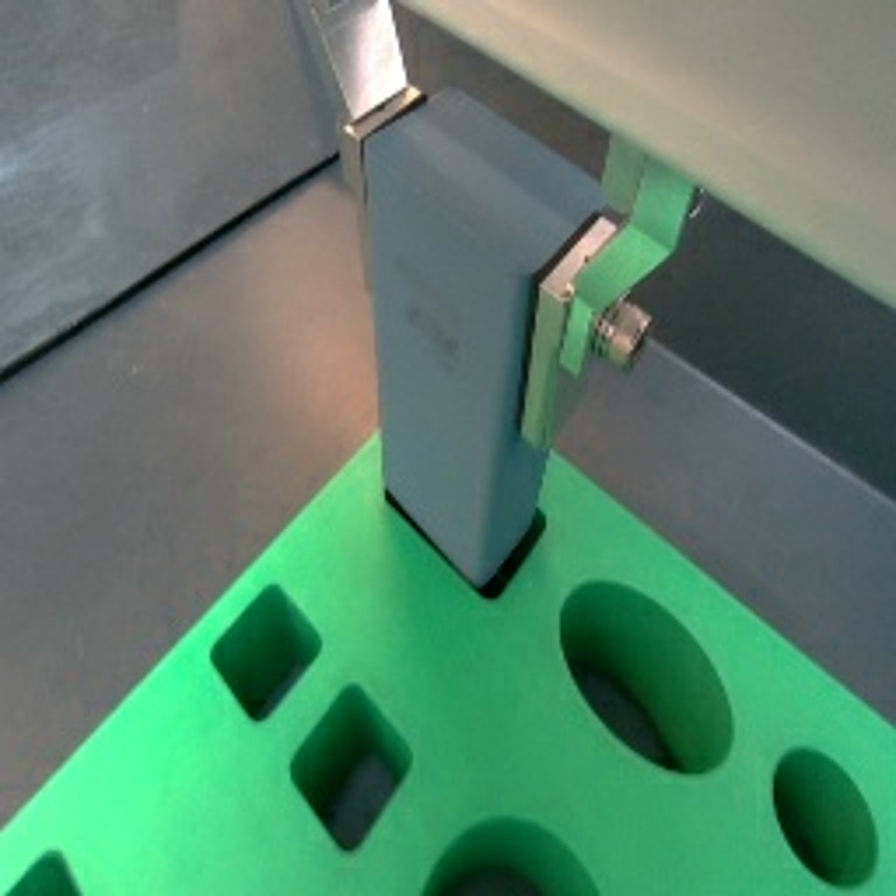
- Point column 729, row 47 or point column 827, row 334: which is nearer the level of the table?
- Point column 827, row 334
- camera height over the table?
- 8.4 inches
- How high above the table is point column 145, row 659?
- 0.0 inches
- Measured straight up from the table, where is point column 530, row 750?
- 2.0 inches
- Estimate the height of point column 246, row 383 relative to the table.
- 0.0 inches
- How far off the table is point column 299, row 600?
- 1.9 inches
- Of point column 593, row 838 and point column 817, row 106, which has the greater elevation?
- Point column 817, row 106
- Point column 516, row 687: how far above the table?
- 2.0 inches
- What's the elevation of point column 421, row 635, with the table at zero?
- 2.0 inches
